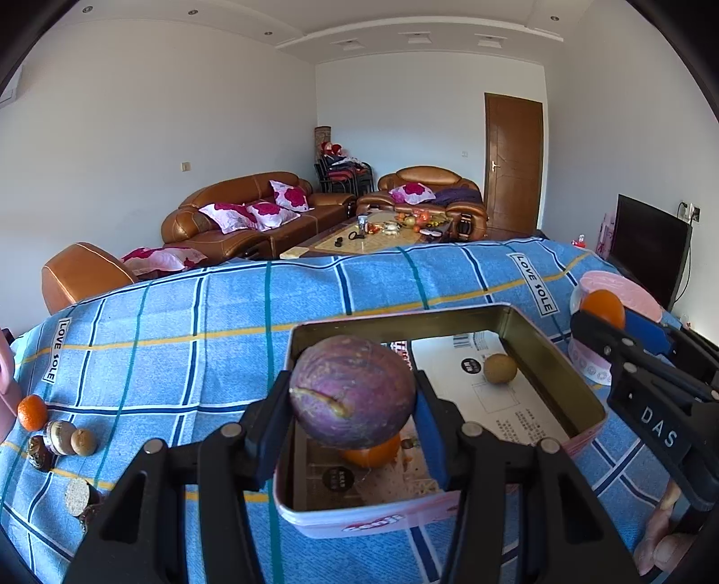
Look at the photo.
Quick one: depth of the spot at column 278, row 338? Measure in metres.

0.252

farther from camera: the small brown fruit at column 500, row 369 than the purple passion fruit at column 353, row 398? Reply YES or NO.

YES

Less than 0.2 metres between the lens and the spot at column 293, row 291? Reply YES or NO.

NO

Does the spot at column 176, row 166 fall at a range of less than 1 metre from the camera? Reply YES or NO.

NO

